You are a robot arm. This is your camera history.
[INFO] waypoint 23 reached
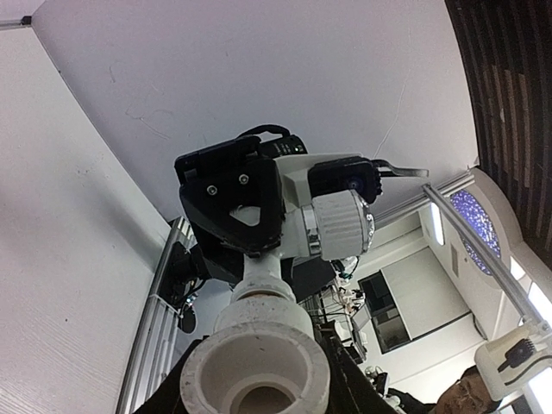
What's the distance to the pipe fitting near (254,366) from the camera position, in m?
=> 0.073 m
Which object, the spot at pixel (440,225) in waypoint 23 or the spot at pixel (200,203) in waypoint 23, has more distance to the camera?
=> the spot at pixel (440,225) in waypoint 23
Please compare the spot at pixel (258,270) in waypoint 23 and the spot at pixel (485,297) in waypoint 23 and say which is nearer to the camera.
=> the spot at pixel (258,270) in waypoint 23
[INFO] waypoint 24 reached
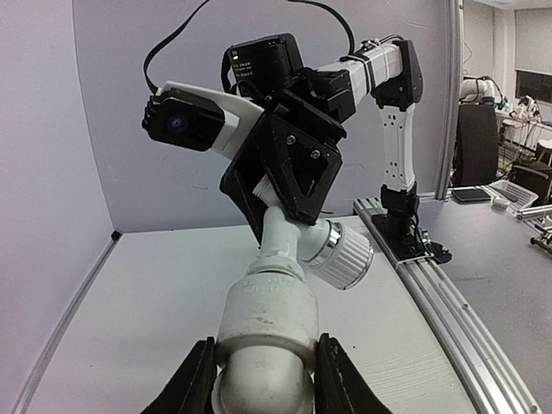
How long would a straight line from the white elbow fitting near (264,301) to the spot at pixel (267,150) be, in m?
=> 0.111 m
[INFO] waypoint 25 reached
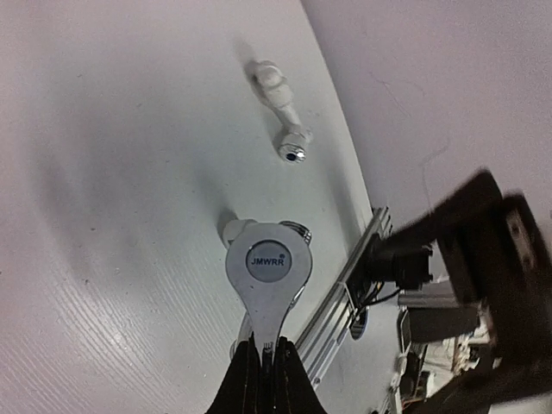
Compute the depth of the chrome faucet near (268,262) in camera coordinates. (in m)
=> 0.095 m
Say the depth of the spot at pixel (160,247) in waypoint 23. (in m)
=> 0.734 m
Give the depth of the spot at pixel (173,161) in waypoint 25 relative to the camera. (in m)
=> 0.284 m
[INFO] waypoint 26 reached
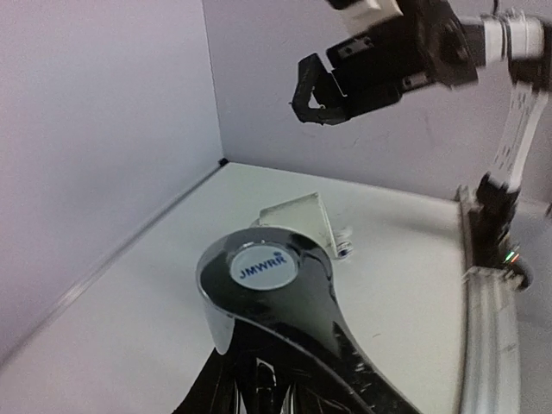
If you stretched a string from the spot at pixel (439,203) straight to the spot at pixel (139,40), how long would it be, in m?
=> 0.848 m
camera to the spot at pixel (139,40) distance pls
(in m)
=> 0.575 m
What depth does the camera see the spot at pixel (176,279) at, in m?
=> 0.539 m
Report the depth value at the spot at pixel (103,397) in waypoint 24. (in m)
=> 0.340 m
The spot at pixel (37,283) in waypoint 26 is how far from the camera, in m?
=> 0.463 m
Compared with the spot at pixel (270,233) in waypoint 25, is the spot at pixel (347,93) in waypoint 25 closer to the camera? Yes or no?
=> no
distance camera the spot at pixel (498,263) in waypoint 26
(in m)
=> 0.464 m
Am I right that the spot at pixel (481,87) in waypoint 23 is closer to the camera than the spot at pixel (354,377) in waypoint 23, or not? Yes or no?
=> no
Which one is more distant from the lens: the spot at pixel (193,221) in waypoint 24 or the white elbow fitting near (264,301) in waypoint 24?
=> the spot at pixel (193,221) in waypoint 24
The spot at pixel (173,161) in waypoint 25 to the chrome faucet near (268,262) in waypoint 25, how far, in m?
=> 0.220 m
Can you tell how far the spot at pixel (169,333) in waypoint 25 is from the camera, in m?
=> 0.254 m
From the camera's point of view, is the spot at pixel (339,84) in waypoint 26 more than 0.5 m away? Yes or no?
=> no
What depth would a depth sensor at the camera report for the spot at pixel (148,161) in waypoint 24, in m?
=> 0.760 m
